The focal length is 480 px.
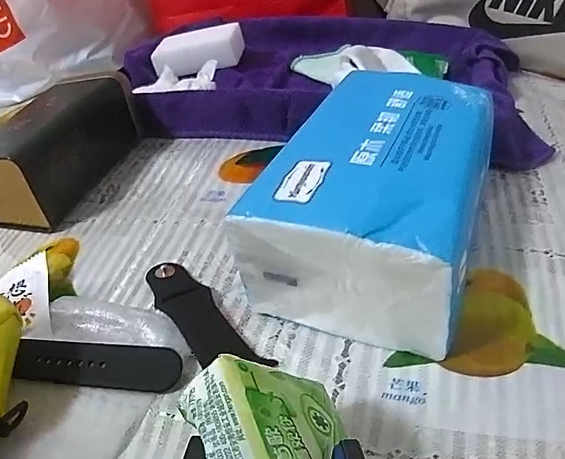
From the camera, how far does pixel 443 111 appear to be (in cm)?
22.0

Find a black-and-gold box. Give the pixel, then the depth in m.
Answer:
(53,152), 0.284 m

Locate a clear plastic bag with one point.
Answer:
(79,447)

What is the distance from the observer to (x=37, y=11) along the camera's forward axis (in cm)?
44.8

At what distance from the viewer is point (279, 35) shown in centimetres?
48.8

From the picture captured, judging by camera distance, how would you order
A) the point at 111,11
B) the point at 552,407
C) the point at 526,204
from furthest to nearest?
1. the point at 111,11
2. the point at 526,204
3. the point at 552,407

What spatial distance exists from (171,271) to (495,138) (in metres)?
0.209

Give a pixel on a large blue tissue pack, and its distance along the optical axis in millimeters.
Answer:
(380,199), 172 millimeters

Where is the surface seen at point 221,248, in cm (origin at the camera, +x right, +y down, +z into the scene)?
(-3.3, 1.0, 25.5)

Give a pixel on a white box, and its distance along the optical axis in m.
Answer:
(198,48), 0.427 m

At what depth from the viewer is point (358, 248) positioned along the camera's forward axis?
0.531 ft

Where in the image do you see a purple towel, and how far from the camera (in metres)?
(265,75), 0.426 metres

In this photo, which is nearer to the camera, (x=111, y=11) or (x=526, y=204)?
(x=526, y=204)

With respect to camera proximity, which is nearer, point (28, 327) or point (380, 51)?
point (28, 327)

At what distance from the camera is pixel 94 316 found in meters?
0.224

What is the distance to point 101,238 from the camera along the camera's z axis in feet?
0.914

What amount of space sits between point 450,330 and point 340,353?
0.046 meters

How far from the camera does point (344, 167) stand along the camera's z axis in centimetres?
18.9

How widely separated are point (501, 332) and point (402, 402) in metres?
0.058

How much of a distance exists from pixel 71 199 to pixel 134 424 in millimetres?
187

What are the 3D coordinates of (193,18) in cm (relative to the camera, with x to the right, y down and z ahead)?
(-10.2, -25.7, 52.5)

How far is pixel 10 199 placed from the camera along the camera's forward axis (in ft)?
0.943

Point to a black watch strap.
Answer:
(111,362)
